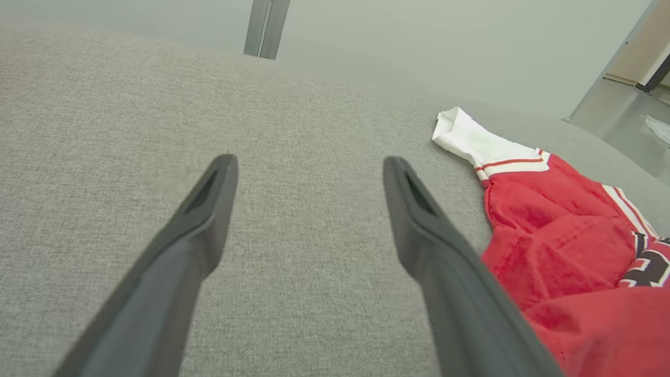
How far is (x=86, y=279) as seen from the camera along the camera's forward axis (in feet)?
0.575

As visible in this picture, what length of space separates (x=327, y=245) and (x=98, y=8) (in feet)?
2.291

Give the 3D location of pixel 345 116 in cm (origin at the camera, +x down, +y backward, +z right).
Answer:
(-7.6, -37.4, 1.0)

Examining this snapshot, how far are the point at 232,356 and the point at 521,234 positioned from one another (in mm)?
197

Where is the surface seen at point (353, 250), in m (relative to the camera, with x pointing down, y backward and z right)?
(0.040, -0.246, 0.012)

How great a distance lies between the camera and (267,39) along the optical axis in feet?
2.486

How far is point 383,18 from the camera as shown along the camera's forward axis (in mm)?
798

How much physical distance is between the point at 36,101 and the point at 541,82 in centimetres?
117.2

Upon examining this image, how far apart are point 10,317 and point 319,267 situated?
0.157 m

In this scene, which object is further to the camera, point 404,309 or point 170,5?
point 170,5

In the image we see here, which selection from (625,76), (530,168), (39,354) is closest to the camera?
(39,354)

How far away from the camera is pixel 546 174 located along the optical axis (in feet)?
1.247

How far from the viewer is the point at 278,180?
26.7 centimetres

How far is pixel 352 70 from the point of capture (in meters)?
0.867

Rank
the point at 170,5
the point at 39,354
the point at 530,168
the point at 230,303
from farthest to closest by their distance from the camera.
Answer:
the point at 170,5 > the point at 530,168 > the point at 230,303 > the point at 39,354

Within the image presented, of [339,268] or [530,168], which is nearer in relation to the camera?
[339,268]

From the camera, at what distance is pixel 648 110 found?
298.1cm

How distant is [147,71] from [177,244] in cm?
31.5

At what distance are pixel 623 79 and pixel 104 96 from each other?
14.473 feet

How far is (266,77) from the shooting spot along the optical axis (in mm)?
394

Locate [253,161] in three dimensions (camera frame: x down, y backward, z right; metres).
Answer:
(-0.021, -0.274, -0.062)

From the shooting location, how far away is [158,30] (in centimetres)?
67.6
